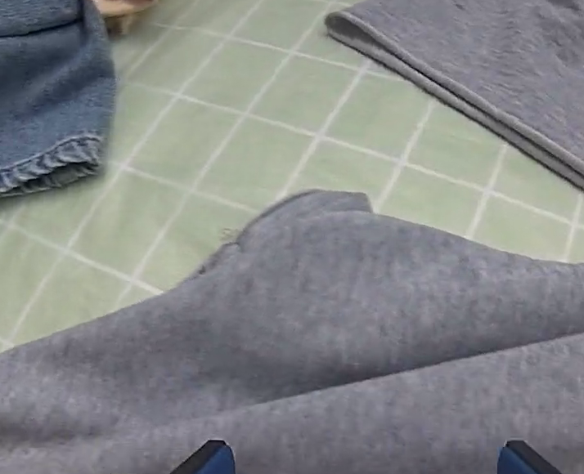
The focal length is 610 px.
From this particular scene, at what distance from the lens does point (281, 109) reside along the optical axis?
27.8 centimetres

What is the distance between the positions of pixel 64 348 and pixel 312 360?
0.289 ft

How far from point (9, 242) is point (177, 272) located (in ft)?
0.289

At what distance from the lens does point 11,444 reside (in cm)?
18.7

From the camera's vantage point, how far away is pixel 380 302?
192 millimetres

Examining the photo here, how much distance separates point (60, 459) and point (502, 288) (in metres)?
0.155

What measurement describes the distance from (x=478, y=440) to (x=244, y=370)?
3.03 inches

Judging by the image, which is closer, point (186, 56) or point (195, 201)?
point (195, 201)

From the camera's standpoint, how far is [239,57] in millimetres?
302

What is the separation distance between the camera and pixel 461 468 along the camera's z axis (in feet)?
0.557

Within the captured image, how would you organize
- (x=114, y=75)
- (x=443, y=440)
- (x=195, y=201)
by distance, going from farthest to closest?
(x=114, y=75) > (x=195, y=201) > (x=443, y=440)

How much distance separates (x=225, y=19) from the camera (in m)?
0.321

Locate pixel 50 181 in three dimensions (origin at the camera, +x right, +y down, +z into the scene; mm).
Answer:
(-112, -27, 267)

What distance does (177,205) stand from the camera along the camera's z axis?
0.256m

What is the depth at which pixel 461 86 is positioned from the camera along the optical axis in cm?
26.7

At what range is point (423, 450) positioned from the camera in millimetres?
171

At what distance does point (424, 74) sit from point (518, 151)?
6.0 cm

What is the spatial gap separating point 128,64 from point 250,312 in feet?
0.595

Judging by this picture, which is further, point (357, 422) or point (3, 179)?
point (3, 179)

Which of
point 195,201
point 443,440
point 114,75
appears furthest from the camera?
point 114,75

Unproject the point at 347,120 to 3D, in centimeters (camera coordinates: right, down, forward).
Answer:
(2.4, -5.2, 27.0)

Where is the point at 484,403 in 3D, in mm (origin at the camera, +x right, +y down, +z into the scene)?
(58, 50, 172)

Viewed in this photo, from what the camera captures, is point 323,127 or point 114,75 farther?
point 114,75
